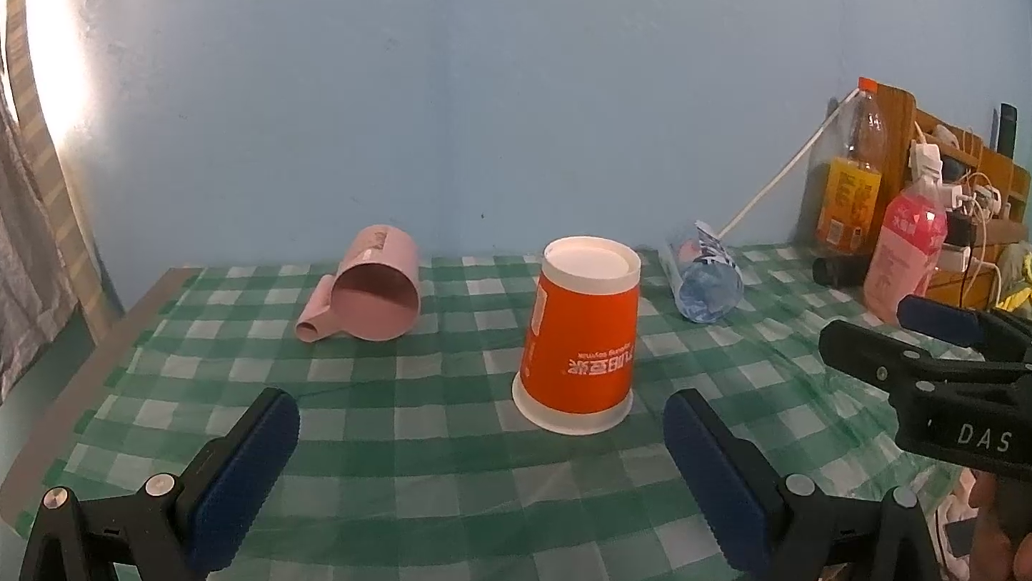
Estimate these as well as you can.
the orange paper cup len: 13.1 cm
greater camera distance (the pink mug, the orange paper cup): the pink mug
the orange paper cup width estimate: 6.8 cm
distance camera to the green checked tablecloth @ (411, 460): 25.0 cm
